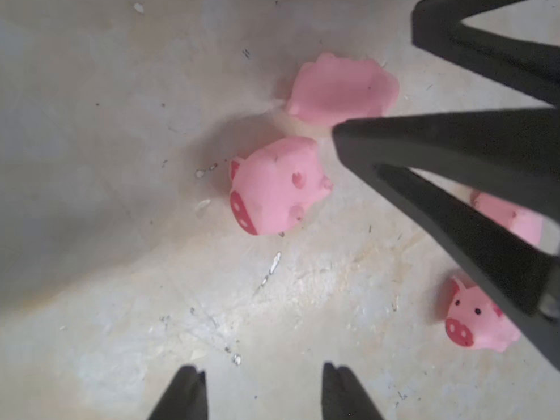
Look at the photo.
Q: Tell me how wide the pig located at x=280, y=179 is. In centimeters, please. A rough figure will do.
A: 4 cm
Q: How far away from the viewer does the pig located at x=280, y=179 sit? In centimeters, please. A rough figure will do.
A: 14 cm
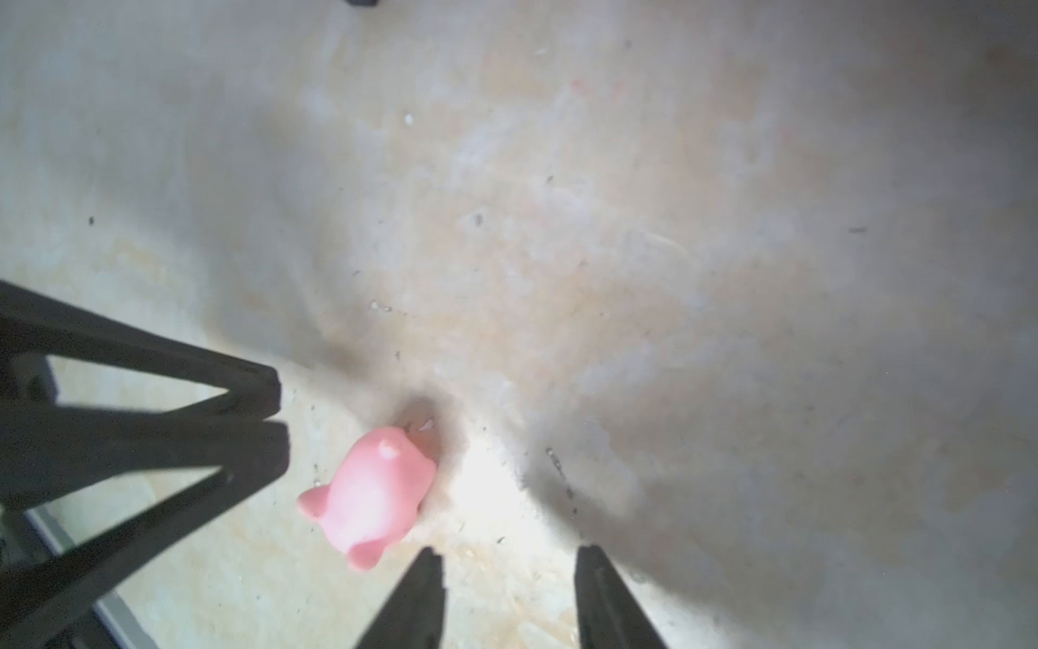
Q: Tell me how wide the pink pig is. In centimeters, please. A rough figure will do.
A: 4 cm
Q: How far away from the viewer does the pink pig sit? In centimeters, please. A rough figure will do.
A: 11 cm
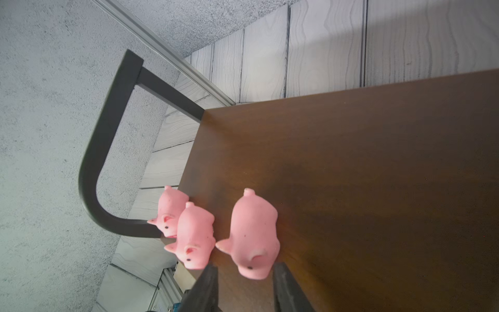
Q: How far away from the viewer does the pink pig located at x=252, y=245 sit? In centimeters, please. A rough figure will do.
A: 10 cm
